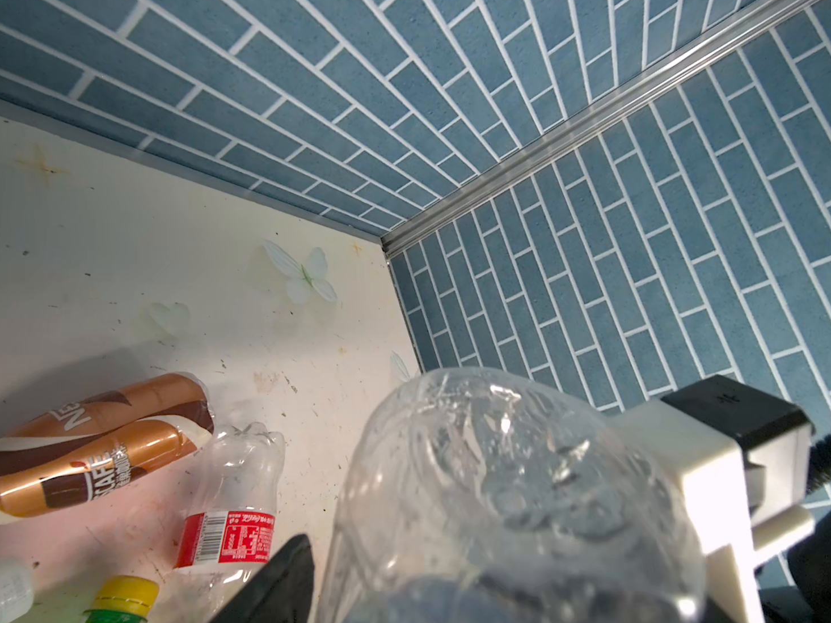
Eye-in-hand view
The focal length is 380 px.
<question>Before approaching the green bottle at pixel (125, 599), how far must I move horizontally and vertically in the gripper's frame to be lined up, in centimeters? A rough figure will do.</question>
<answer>Left 20 cm and down 15 cm.</answer>
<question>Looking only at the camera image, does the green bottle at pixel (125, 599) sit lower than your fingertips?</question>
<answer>Yes.</answer>
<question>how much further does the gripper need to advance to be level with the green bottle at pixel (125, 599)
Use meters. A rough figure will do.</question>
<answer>0.08 m.</answer>
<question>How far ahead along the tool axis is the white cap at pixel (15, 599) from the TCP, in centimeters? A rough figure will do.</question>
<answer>6 cm.</answer>
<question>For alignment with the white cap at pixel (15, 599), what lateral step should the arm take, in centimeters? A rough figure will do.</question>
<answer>Left 23 cm.</answer>
